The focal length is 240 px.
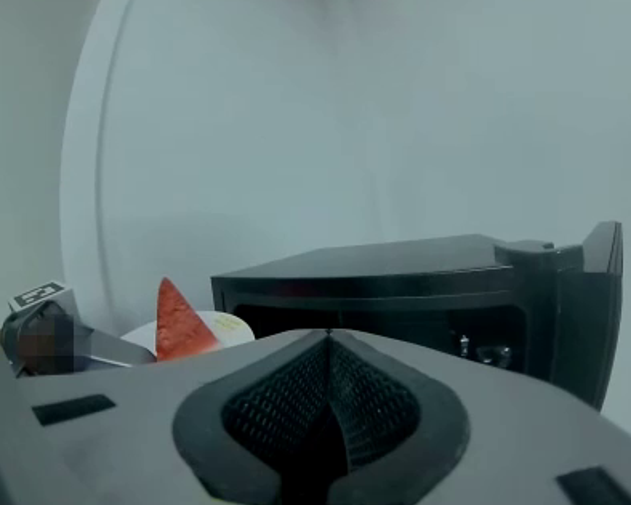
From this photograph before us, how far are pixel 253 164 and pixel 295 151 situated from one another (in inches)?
7.26

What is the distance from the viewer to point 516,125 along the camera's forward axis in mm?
509

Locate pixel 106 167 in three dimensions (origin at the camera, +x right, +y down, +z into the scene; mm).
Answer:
(-575, -209, 519)

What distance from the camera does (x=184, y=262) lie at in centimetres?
66.3

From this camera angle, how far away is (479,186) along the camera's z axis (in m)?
0.643

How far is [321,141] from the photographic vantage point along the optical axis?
0.937 metres

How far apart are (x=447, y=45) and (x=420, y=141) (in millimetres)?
367

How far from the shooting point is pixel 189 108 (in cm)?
63.4

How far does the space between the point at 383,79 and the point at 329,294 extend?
94.0 cm

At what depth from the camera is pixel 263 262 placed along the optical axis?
2.640 ft

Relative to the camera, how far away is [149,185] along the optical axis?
1.944 ft

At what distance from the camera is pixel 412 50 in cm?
67.4

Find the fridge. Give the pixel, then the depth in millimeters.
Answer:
(407, 284), 216 millimeters

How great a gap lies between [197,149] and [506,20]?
41.97 inches

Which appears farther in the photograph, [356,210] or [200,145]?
[356,210]

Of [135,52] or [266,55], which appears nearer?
[135,52]

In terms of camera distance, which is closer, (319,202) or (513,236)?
(513,236)

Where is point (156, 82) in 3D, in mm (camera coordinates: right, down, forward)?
(-507, -504, 562)
